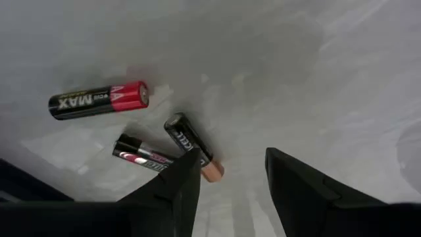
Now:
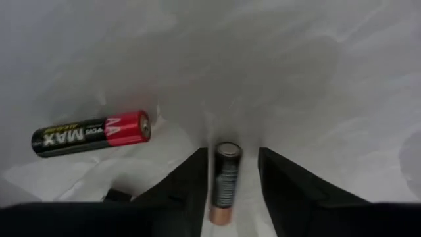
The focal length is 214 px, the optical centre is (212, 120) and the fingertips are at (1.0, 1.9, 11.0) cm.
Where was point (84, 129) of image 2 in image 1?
[92, 95]
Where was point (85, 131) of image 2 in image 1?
[93, 96]
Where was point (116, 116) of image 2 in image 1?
[120, 84]
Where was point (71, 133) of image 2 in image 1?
[81, 99]
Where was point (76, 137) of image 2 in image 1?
[86, 101]
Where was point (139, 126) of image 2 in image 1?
[139, 94]
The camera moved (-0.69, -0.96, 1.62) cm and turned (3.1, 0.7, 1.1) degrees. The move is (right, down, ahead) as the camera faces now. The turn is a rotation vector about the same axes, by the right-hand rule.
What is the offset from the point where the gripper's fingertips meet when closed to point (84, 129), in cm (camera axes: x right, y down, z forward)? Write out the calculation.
In image 1: (92, 95)
Lens distortion: small
Corrected for the turn = (92, 95) rotated by (-3.1, -0.7, -1.1) degrees = (89, 109)
Disparity in y = 109 − 129 = -20 px
Pixels from centre = 109 − 120 = -11 px
Depth = (focal length × move down − pixels from centre × move ahead) / disparity = (214 × (-0.96) − (-11) × 1.62) / (-20) = (-205.44 − (-17.82)) / (-20) = -187.62 / (-20) = 9.4 cm
Right of the camera = (x − centre x) × depth / focal length = (84 − 212) × 9.4 / 214 = -5.6 cm
Down from the camera = (y − centre y) × depth / focal length = (129 − 120) × 9.4 / 214 = 0.4 cm
From the fingertips = (right, down, depth) − fingertips = (-5.6, 0.4, 9.4) − (1.0, 1.9, 11.0) = (-6.6, -1.5, -1.6) cm
If I closed now, would that point be between the fingertips? no
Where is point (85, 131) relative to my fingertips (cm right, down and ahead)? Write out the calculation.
In image 1: (93, 96)
Lens distortion: small
Corrected for the turn = (93, 96) rotated by (-3.1, -0.7, -1.1) degrees = (90, 110)
Disparity in y = 110 − 131 = -21 px
Pixels from centre = 110 − 120 = -10 px
Depth = (focal length × move down − pixels from centre × move ahead) / disparity = (214 × (-0.96) − (-10) × 1.62) / (-21) = (-205.44 − (-16.2)) / (-21) = -189.24 / (-21) = 9.0 cm
Right of the camera = (x − centre x) × depth / focal length = (85 − 212) × 9.0 / 214 = -5.3 cm
Down from the camera = (y − centre y) × depth / focal length = (131 − 120) × 9.0 / 214 = 0.5 cm
From the fingertips = (right, down, depth) − fingertips = (-5.3, 0.5, 9.0) − (1.0, 1.9, 11.0) = (-6.3, -1.4, -2.0) cm
If I closed now, would that point be between the fingertips? no
